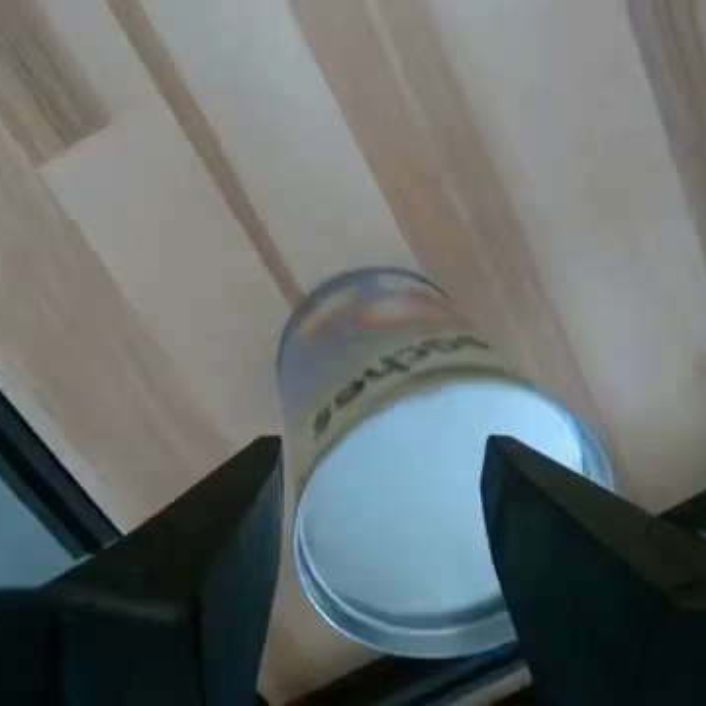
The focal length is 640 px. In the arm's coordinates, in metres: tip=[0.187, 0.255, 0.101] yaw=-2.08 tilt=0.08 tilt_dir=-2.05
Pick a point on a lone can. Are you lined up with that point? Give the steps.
Lone can: at (418, 467)
Spot straight below the gripper: (377, 433)
Error right in the image ≈ 0.009 m
Error up in the image ≈ -0.008 m
Image right, in the arm's axes = (cos(yaw), sin(yaw)) = (cos(-2.08), sin(-2.08)) = (-0.487, -0.873)
Image up, in the arm's axes = (-sin(yaw), cos(yaw)) = (0.873, -0.487)
Move = error right · image right + error up · image up = 0.009 · (-0.487, -0.873) + (-0.008) · (0.873, -0.487) = (-0.011, -0.004) m
New position = tip + move = (0.187, 0.255) + (-0.011, -0.004) = (0.176, 0.251) m
Length of the move = √((-0.011)² + (-0.004)²) = 0.012 m
Lined up (within 0.02 m)? 0.012 < 0.02, so yes
